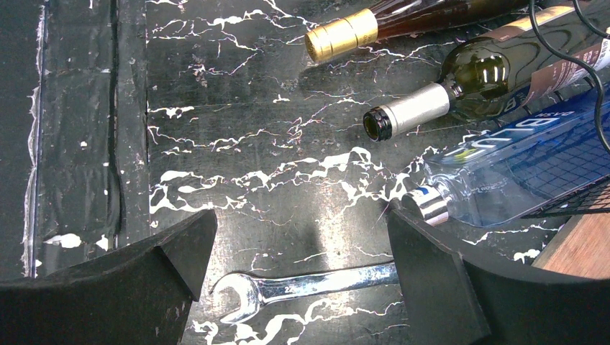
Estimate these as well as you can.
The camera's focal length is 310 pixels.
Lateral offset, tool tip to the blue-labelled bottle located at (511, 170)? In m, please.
right 0.164
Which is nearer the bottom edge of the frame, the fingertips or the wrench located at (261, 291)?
the wrench located at (261, 291)
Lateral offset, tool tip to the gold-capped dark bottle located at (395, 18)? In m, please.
right 0.087
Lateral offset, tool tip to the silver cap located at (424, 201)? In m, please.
right 0.096
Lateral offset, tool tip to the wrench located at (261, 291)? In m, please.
left 0.038
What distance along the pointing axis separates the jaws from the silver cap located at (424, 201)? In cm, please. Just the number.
5.8
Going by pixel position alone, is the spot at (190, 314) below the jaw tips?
yes
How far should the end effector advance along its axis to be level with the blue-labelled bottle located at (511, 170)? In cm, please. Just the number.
7.5
